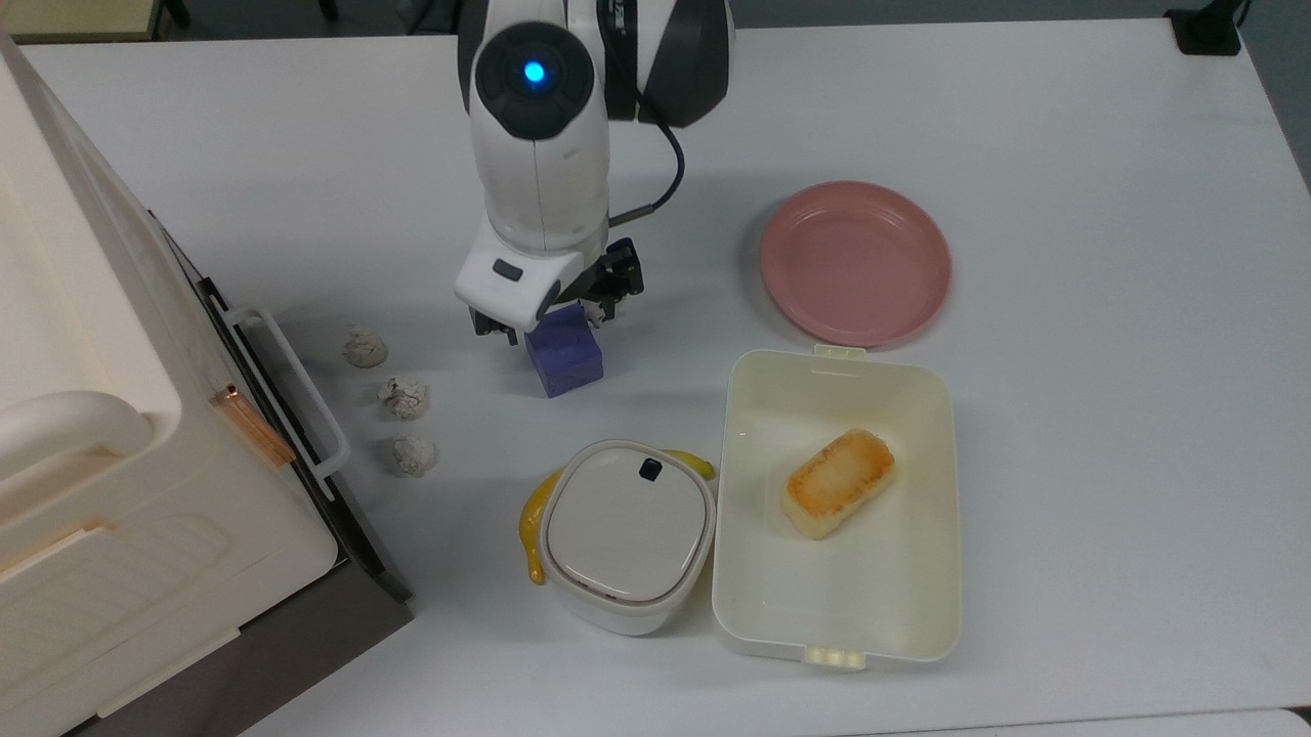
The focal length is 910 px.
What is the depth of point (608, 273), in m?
0.812
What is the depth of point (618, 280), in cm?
81.2
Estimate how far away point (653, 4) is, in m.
0.589
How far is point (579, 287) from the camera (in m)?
0.716
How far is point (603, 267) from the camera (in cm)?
76.4
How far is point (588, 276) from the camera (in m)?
0.713
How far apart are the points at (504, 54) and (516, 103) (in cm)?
3.2
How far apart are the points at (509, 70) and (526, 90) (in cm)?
1.6
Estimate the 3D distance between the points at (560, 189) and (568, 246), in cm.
7.4
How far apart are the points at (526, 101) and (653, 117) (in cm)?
13.0
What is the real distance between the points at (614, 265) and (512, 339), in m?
0.125
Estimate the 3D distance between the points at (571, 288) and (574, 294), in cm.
1.2
